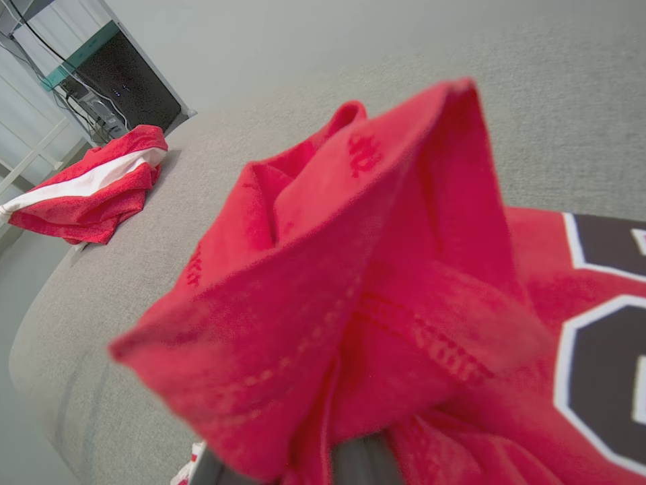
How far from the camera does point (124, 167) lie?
371mm

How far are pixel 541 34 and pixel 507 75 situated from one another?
59 mm

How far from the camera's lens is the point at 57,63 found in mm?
1112

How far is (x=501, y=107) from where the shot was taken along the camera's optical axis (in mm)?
217

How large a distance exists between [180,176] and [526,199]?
0.346 metres

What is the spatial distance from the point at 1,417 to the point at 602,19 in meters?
1.526

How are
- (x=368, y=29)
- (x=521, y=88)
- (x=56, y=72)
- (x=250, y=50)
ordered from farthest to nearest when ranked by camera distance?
(x=56, y=72) → (x=250, y=50) → (x=368, y=29) → (x=521, y=88)

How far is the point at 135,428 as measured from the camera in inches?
7.84

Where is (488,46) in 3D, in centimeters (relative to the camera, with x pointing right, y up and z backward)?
(13.4, 15.9, -27.8)

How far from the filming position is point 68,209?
13.71 inches

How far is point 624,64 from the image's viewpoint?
20.1 centimetres

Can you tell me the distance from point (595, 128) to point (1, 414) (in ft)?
4.854

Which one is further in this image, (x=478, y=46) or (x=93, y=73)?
(x=93, y=73)

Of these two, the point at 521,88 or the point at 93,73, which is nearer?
the point at 521,88

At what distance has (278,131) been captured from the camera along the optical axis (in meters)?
0.341

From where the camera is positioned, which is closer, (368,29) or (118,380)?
(118,380)

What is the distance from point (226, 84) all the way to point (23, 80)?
1.745 meters

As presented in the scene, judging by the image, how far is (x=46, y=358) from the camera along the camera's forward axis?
0.963 ft

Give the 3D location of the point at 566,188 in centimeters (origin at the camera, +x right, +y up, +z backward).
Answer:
(11.4, 2.5, -16.3)

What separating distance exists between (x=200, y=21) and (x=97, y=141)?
1.039 metres

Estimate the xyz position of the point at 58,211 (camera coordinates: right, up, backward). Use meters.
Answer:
(-0.299, 0.035, -0.349)

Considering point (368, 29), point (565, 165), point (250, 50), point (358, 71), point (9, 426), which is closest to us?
point (565, 165)

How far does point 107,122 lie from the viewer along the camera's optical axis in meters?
1.334
